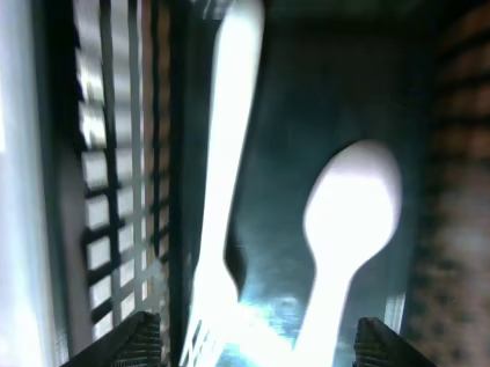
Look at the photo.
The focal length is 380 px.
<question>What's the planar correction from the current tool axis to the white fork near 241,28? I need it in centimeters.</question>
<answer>Move 0.6 cm to the left and 7.4 cm up.</answer>
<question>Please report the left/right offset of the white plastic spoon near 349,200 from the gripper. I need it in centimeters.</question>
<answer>4.3 cm to the right, more or less.</answer>
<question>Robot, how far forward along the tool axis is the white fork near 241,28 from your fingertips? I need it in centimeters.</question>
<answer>About 10.8 cm, forward only.</answer>
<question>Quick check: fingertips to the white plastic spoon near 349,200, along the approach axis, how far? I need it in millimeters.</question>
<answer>The white plastic spoon near 349,200 is 89 mm ahead.</answer>
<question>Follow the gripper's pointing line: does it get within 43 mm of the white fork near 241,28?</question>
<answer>No.</answer>
